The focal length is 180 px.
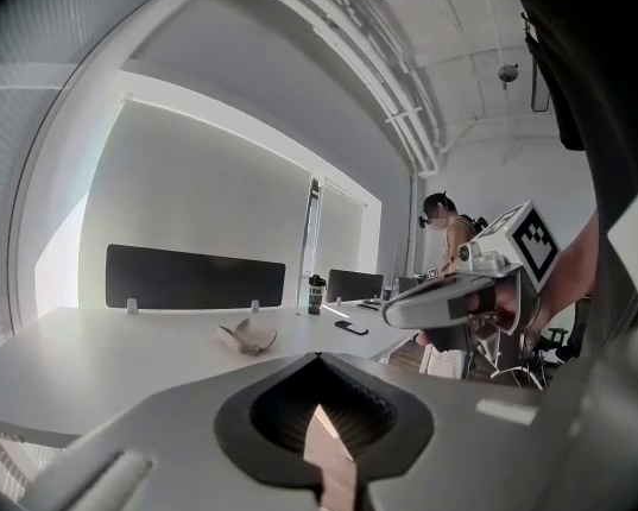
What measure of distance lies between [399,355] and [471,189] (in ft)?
9.30

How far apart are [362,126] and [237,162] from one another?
147.6cm

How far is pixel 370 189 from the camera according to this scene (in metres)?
1.72

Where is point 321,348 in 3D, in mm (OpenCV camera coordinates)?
(7, 293, 516)

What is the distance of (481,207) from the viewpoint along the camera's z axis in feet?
7.32

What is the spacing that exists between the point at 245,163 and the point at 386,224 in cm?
158.6

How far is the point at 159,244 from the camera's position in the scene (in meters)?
0.67

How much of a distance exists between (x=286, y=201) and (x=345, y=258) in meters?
0.81

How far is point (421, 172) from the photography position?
2811 mm

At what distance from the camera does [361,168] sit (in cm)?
161.8

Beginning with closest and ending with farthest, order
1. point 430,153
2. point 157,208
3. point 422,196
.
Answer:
1. point 157,208
2. point 430,153
3. point 422,196

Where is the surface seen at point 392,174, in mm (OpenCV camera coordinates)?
(975, -1100, 2201)

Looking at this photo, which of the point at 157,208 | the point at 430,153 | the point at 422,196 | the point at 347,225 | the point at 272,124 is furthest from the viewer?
the point at 422,196

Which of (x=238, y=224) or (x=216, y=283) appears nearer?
(x=216, y=283)

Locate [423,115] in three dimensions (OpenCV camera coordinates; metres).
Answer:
(1.651, -2.274, 2.251)

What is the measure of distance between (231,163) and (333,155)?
775mm

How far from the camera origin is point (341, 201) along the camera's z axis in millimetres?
1684

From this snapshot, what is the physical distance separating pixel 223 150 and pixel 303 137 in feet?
1.71

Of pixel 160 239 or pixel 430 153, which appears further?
pixel 430 153

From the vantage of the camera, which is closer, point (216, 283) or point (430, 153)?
point (216, 283)

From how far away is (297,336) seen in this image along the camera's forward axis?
591 mm

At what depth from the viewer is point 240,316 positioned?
718 mm

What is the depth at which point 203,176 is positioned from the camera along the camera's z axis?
0.81 meters
